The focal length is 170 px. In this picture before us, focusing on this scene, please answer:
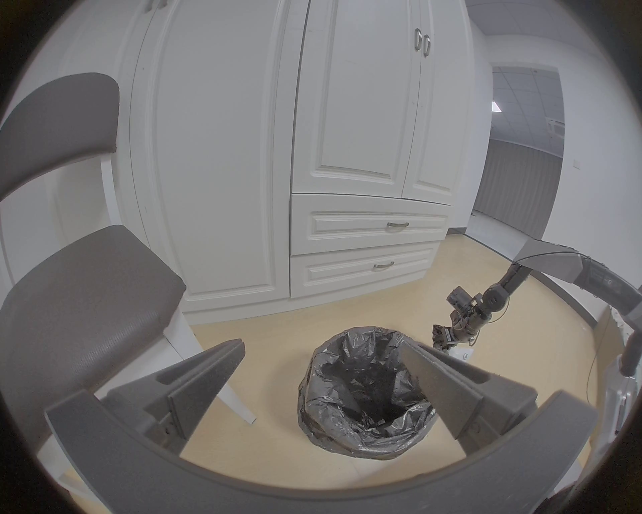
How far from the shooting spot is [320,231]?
20.26 inches

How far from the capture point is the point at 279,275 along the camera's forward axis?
0.550m

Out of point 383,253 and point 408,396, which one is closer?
point 408,396

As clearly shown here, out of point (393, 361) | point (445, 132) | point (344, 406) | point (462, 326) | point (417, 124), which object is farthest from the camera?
point (445, 132)

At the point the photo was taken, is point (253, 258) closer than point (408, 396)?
No

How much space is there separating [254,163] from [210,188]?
12.0 cm

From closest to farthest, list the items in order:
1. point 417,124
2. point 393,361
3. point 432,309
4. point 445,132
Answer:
point 393,361 < point 417,124 < point 445,132 < point 432,309

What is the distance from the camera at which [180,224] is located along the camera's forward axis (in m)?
0.361

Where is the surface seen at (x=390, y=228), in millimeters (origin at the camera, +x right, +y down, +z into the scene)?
(263, -107, 611)

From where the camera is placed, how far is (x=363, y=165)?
464 millimetres

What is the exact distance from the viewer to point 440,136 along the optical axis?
1.625 ft

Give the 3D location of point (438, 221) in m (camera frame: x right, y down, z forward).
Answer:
(0.550, -0.167, 0.701)

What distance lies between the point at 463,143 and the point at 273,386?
1.179 metres

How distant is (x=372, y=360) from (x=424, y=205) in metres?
0.606

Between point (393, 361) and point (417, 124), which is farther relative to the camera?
point (417, 124)

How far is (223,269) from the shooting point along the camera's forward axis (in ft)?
1.537

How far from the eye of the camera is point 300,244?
1.680ft

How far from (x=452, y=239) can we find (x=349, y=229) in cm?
180.1

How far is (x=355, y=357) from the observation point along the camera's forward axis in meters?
0.310

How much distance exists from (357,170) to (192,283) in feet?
1.959

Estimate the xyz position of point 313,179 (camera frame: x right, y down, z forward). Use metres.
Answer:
(-0.016, -0.207, 0.437)

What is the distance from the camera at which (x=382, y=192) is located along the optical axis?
53.4 cm

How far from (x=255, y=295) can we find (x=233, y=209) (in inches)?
11.43
